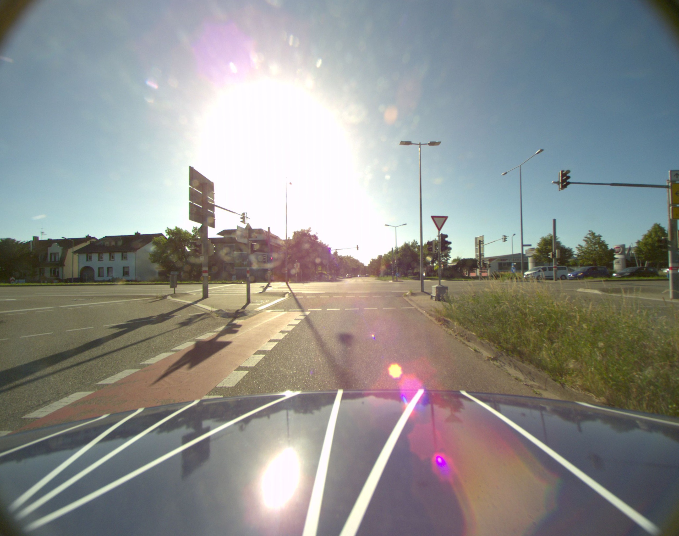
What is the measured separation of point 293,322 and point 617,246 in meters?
73.7

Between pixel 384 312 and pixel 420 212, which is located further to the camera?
pixel 420 212

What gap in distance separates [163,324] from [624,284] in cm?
3295

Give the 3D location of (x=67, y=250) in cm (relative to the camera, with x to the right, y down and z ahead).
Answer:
(-5736, -423, 5000)

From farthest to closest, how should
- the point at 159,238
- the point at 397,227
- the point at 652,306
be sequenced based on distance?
the point at 159,238
the point at 397,227
the point at 652,306

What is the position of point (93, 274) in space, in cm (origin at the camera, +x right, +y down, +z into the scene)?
(-5033, 73, 4853)

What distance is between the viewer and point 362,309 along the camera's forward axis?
973cm

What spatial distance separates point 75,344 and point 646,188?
22.0 m

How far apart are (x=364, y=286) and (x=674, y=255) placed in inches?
2520

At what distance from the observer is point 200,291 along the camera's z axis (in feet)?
57.5

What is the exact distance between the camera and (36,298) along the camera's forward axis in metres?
14.6

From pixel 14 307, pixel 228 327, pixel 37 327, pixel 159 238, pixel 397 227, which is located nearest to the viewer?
pixel 228 327

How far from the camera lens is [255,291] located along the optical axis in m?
17.1

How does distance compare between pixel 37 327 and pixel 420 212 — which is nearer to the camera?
pixel 37 327

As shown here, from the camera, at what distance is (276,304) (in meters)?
11.1

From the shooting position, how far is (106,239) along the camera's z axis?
49.3 meters

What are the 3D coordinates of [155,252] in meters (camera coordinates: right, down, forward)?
(-33.55, -3.30, 43.08)

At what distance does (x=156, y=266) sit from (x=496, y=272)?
71.6m

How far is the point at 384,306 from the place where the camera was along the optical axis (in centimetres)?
1016

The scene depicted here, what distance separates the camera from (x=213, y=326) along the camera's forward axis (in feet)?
23.5

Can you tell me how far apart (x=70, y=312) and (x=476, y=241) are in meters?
43.8

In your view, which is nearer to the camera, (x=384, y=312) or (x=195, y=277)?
(x=384, y=312)

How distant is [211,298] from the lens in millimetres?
13290
